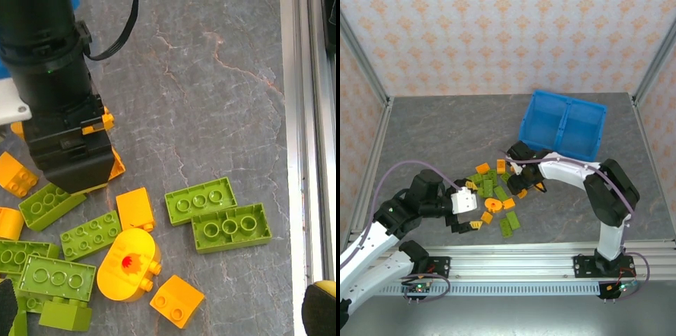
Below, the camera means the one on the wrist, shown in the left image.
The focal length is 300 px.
The approach depth from the fingertips to the small orange brick near [177, 302] is about 10 centimeters.
Before approaching the small orange brick near [177, 302], the arm must first move 1 centimeter to the right and 11 centimeters down.
